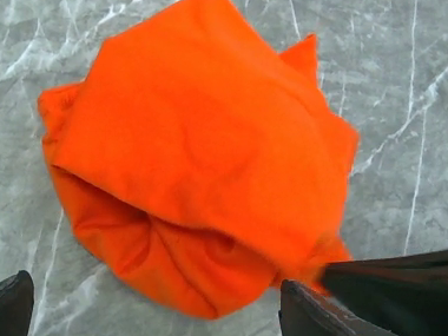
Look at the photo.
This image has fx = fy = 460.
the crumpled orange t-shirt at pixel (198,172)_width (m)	0.20
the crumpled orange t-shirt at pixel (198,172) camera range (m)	0.26
